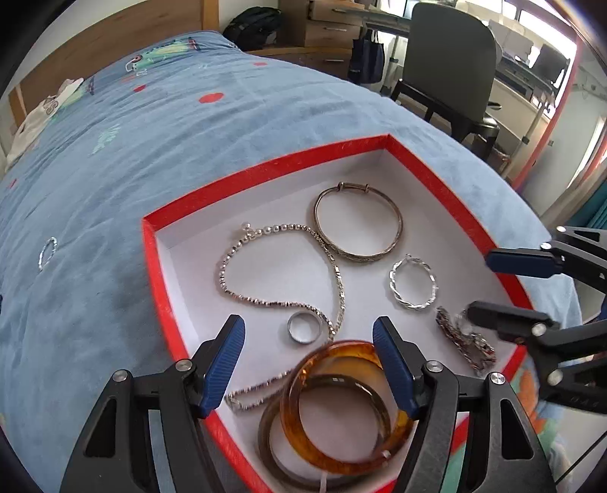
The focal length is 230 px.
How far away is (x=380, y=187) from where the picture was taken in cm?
18.6

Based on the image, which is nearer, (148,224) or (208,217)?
(148,224)

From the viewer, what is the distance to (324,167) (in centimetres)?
17.1

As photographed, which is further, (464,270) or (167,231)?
(464,270)

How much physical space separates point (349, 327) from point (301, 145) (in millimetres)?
177

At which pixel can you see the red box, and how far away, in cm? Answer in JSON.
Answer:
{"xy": [159, 273], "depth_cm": 11.3}

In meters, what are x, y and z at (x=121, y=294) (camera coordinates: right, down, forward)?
(-0.128, 0.025, 0.122)

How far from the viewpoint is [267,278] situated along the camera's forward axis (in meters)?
0.145

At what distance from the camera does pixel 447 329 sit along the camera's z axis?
5.31 inches

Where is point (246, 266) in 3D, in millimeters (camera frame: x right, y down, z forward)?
(-40, 5, 148)

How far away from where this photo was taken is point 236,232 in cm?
15.8

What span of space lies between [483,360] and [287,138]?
264mm

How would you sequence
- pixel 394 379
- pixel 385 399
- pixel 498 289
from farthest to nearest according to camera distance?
pixel 498 289 → pixel 385 399 → pixel 394 379

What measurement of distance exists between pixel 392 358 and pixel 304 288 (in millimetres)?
73

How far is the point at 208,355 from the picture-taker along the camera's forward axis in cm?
8.0

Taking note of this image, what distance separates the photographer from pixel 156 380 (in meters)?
0.066

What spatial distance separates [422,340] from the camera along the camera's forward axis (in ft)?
0.436

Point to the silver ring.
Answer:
[302,328]

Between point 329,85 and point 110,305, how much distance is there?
455mm
